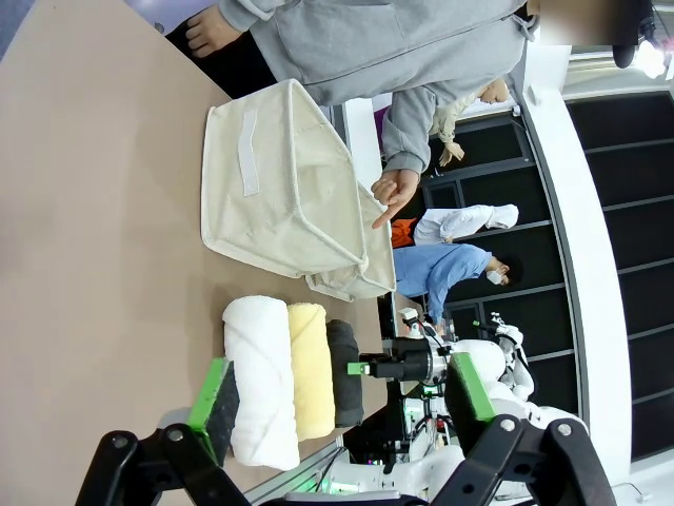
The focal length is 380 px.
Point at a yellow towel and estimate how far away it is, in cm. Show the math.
Position in the image: (312, 369)
Endpoints: (307, 304), (316, 438)
Apparent size = √((316 - 307)² + (438 - 304)²) = 134 px
Physical size ≈ 20.8 cm
Depth = focal length · physical size / apparent size = 380 · 20.8 / 134 = 59.0 cm
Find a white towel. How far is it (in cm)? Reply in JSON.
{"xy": [256, 320], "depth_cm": 44.1}
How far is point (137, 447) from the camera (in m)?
0.085
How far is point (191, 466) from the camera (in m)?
0.081
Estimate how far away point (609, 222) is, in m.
3.256
